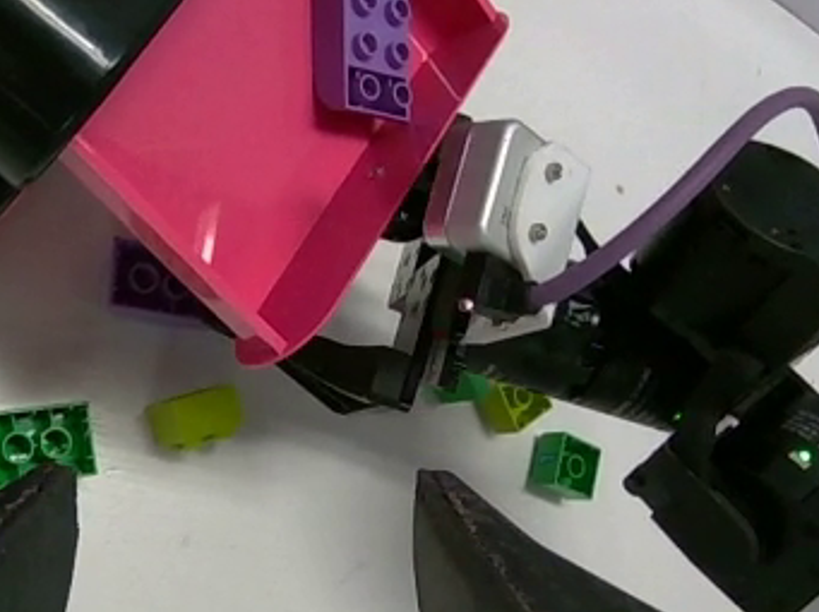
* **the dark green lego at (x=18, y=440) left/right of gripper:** Left.
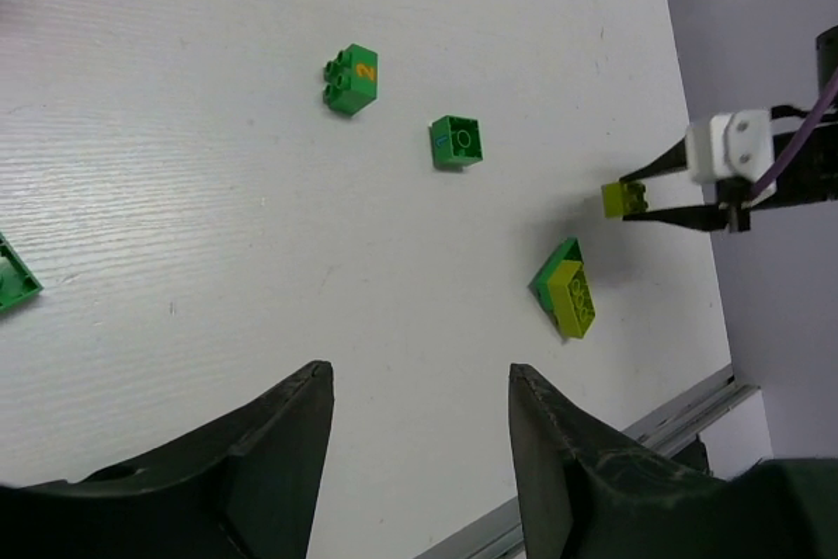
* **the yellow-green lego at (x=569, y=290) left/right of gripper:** Right.
